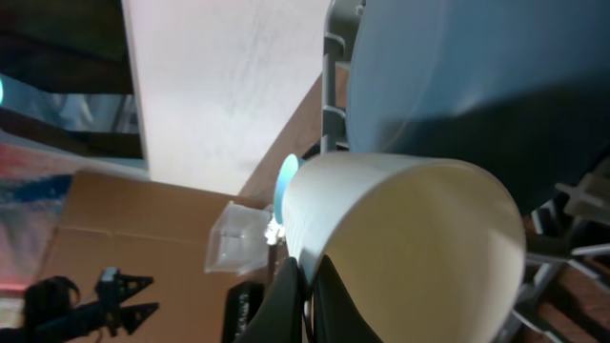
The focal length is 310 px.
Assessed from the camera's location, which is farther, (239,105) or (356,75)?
(239,105)

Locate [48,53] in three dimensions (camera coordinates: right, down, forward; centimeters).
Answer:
(-85.8, -39.3, 103.5)

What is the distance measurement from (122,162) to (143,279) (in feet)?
2.334

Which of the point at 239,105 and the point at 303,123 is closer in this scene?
the point at 303,123

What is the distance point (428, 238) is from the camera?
0.452 feet

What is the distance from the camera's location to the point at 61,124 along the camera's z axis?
3.253ft

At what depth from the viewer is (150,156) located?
104.6 cm

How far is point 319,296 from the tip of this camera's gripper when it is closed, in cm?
2.7

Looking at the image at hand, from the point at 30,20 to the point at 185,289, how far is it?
108.1cm

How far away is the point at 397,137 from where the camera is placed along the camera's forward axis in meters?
0.157

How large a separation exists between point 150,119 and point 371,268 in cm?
84.3

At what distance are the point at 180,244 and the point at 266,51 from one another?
887mm

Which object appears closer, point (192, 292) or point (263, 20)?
point (263, 20)

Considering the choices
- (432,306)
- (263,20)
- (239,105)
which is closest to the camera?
(432,306)

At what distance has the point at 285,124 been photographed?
2.630 feet

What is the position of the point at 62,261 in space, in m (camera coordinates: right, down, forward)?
(-0.807, 0.309, 1.031)

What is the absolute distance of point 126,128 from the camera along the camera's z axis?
101.1 centimetres

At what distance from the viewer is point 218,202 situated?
1.304 meters

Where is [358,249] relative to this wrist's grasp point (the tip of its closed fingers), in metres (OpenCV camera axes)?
(0.027, 0.003, 0.052)

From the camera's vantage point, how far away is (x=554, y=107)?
0.102m

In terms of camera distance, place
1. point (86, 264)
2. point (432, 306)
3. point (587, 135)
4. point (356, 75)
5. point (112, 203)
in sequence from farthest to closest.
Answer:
point (112, 203), point (86, 264), point (356, 75), point (432, 306), point (587, 135)

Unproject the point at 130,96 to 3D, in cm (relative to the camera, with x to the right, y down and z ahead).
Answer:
(-45.4, -19.4, 81.1)

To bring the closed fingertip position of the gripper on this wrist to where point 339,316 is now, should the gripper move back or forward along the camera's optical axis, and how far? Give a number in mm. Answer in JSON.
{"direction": "back", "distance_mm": 35}

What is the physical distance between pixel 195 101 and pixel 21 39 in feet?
2.556

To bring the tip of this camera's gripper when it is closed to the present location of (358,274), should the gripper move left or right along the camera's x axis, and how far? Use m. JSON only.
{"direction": "right", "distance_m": 0.027}

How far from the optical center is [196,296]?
1.146m

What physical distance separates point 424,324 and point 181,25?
586 millimetres
